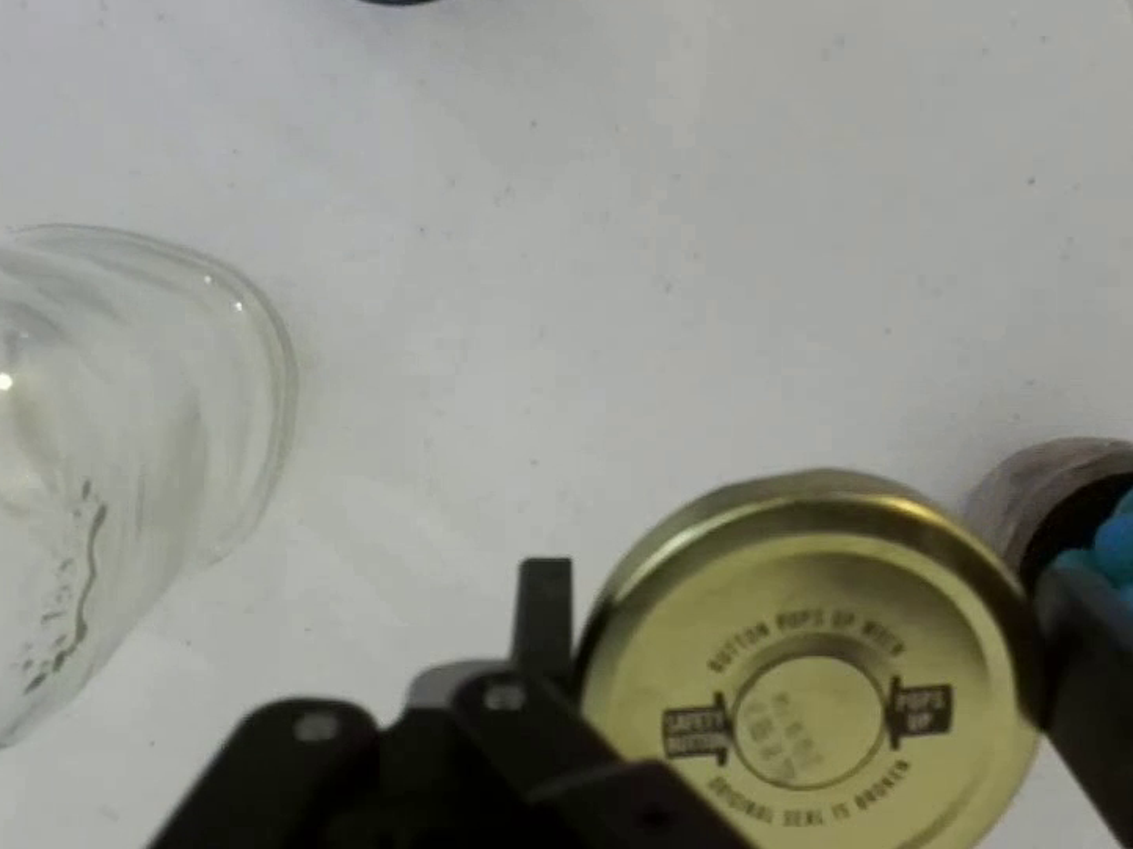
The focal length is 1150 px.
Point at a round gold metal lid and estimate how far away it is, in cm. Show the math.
Position in the image: (804, 650)
Edge pixels: (648, 537), (1011, 797)
Span in pixels = √((1011 − 648)² + (797 − 537)²) = 447 px
True span ≈ 6.6 cm
Distance from the camera = focal length × true span ÷ span in pixels = 1150 × 6.6 ÷ 447 = 17.0 cm
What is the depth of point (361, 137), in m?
0.29
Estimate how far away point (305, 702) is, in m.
0.11
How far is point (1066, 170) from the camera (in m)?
0.30
